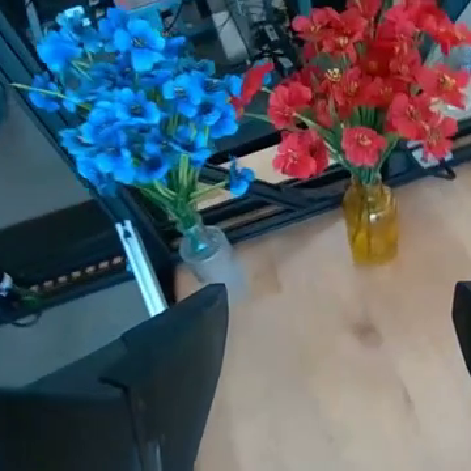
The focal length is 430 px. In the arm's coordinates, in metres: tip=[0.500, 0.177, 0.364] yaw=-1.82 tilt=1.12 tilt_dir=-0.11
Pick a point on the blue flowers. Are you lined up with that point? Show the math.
Blue flowers: at (141, 85)
Spot straight below the gripper: below the image
Offset right in the image ≈ -0.142 m
Offset up in the image ≈ 0.236 m
Image right, in the arm's axes = (cos(yaw), sin(yaw)) = (cos(-1.82), sin(-1.82)) = (-0.247, -0.969)
Image up, in the arm's axes = (-sin(yaw), cos(yaw)) = (0.969, -0.247)
Move = offset right × image right + offset up × image up = -0.142 × (-0.247, -0.969) + 0.236 × (0.969, -0.247) = (0.264, 0.079) m
New position = tip + move = (0.500, 0.177) + (0.264, 0.079) = (0.764, 0.256) m
Length of the move = √(0.264² + 0.079²) = 0.276 m
Lined up (within 0.02 m)? 0.276 ≥ 0.02, so no
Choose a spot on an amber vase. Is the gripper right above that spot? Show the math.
Amber vase: at (370, 224)
Spot straight below the gripper: below the image
Offset right in the image ≈ 0.001 m
Offset up in the image ≈ 0.286 m
Image right, in the arm's axes = (cos(yaw), sin(yaw)) = (cos(-1.82), sin(-1.82)) = (-0.247, -0.969)
Image up, in the arm's axes = (-sin(yaw), cos(yaw)) = (0.969, -0.247)
Move = offset right × image right + offset up × image up = 0.001 × (-0.247, -0.969) + 0.286 × (0.969, -0.247) = (0.277, -0.072) m
New position = tip + move = (0.500, 0.177) + (0.277, -0.072) = (0.777, 0.105) m
Length of the move = √(0.277² + (-0.072)²) = 0.286 m
Lined up (within 0.02 m)? 0.286 ≥ 0.02, so no
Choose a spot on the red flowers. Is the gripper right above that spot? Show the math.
Red flowers: at (370, 72)
Spot straight below the gripper: below the image
Offset right in the image ≈ 0.027 m
Offset up in the image ≈ 0.255 m
Image right, in the arm's axes = (cos(yaw), sin(yaw)) = (cos(-1.82), sin(-1.82)) = (-0.247, -0.969)
Image up, in the arm's axes = (-sin(yaw), cos(yaw)) = (0.969, -0.247)
Move = offset right × image right + offset up × image up = 0.027 × (-0.247, -0.969) + 0.255 × (0.969, -0.247) = (0.240, -0.089) m
New position = tip + move = (0.500, 0.177) + (0.240, -0.089) = (0.740, 0.088) m
Length of the move = √(0.240² + (-0.089)²) = 0.256 m
Lined up (within 0.02 m)? 0.256 ≥ 0.02, so no
